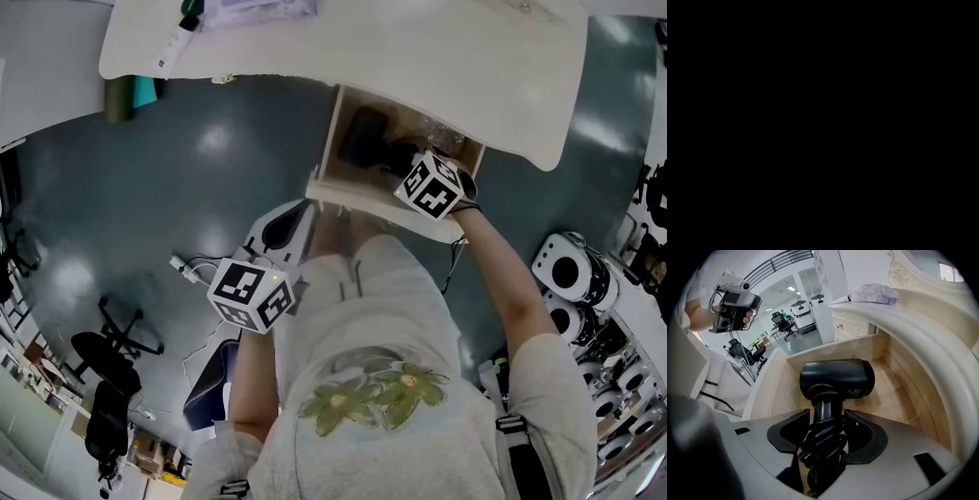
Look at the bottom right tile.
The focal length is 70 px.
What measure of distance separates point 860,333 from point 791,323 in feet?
9.413

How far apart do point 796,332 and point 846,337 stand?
2877mm

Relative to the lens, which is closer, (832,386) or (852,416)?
(852,416)

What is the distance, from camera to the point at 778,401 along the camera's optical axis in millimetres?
110

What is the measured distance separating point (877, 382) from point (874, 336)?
104mm

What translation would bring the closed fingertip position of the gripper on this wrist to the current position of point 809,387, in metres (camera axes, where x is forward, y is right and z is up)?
(0.001, -0.016, 0.033)

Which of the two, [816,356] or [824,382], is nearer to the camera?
[824,382]

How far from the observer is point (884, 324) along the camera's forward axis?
7.9 cm

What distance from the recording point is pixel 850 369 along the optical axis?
0.342 feet

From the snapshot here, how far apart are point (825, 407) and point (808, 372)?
0.056 meters

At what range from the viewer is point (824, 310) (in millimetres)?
927

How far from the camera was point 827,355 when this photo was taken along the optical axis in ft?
0.530

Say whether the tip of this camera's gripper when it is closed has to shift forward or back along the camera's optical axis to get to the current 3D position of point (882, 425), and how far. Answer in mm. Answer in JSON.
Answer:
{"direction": "back", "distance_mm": 56}

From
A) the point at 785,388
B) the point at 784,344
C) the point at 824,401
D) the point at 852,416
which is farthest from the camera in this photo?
the point at 784,344

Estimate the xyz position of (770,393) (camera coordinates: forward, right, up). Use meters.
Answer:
(0.101, -0.089, -0.031)

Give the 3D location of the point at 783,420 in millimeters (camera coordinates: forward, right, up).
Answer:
(67, -46, -51)

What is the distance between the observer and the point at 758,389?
0.278 feet

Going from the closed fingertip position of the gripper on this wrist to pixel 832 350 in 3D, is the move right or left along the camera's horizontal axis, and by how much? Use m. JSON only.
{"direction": "right", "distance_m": 0.024}

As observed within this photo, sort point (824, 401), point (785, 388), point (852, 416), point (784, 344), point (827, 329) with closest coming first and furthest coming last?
point (852, 416) < point (824, 401) < point (785, 388) < point (827, 329) < point (784, 344)

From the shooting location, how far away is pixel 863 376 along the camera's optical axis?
0.101m

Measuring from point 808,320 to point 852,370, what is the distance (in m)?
2.544

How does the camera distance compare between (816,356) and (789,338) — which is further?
(789,338)

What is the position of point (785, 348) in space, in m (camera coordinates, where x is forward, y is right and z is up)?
(1.858, -1.107, 0.706)

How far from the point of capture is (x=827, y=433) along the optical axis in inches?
3.09

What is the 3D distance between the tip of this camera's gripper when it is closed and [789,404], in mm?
69

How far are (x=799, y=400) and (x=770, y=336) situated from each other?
178.06 inches

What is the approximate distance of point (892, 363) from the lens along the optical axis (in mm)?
147
